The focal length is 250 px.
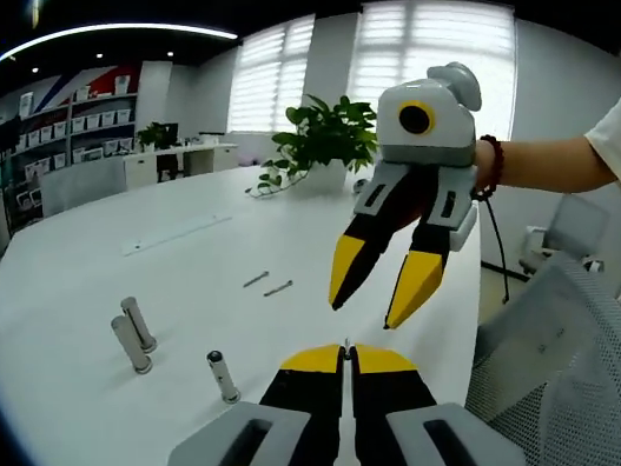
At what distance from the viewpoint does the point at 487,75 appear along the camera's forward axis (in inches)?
58.37

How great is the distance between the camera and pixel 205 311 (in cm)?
29.8

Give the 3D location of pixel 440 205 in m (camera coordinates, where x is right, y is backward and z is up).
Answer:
(0.087, -0.151, 0.019)

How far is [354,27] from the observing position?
2.08 metres

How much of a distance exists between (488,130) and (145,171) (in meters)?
3.48

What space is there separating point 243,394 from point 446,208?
235mm

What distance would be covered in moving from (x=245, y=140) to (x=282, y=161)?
3182 millimetres

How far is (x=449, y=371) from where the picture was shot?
0.22m

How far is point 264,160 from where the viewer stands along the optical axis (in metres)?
3.46

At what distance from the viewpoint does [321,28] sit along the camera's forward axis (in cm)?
232.6

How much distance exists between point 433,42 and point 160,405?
283.5 centimetres

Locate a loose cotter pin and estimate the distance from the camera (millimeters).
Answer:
(258, 278), 379 millimeters

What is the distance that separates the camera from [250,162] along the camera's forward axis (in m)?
3.66

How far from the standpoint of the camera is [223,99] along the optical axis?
386.2 cm

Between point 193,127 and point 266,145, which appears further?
point 193,127

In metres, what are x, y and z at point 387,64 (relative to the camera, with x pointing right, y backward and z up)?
(0.725, -2.050, 1.753)

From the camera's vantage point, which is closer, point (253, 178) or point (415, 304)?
point (415, 304)

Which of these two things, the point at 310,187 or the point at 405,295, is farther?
the point at 310,187
